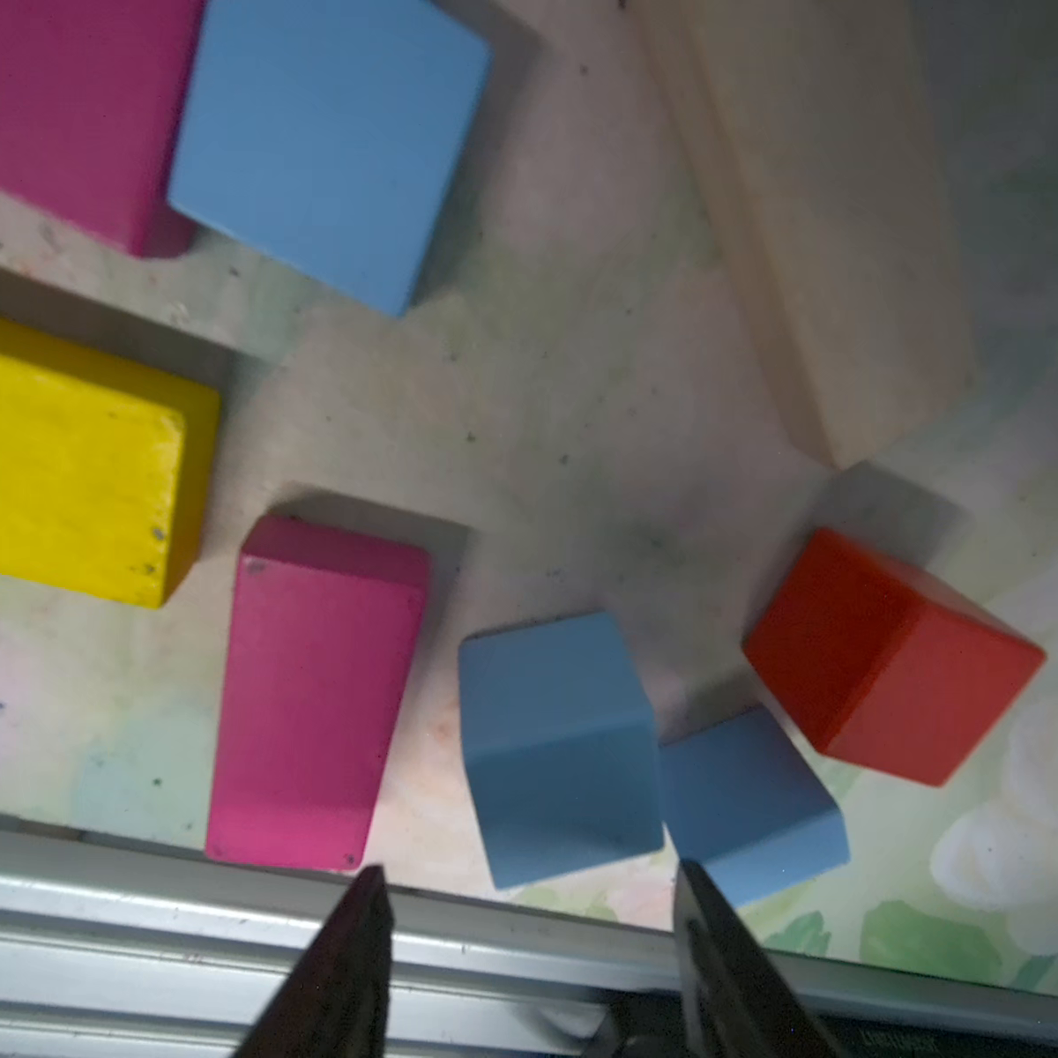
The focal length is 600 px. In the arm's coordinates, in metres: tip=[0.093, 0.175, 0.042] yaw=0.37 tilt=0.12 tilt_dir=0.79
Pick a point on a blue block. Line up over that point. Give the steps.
Blue block: pixel (336, 90)
Where the gripper would land: (519, 865)
Gap right in the image: about -0.021 m
Gap up in the image: about 0.101 m
Image right, in the arm's axes = (cos(yaw), sin(yaw)) = (cos(0.37), sin(0.37)) = (0.932, 0.362)
Image up, in the arm's axes = (-sin(yaw), cos(yaw)) = (-0.362, 0.932)
Move = gap right * image right + gap up * image up = -0.021 * (0.932, 0.362) + 0.101 * (-0.362, 0.932) = (-0.056, 0.087) m
Goal = tip + move = (0.093, 0.175) + (-0.056, 0.087) = (0.037, 0.262) m
Distance to move = sqrt((-0.056)^2 + 0.087^2) = 0.103 m
Lined up before moving (within 0.02 m)? 0.103 >= 0.02, so no
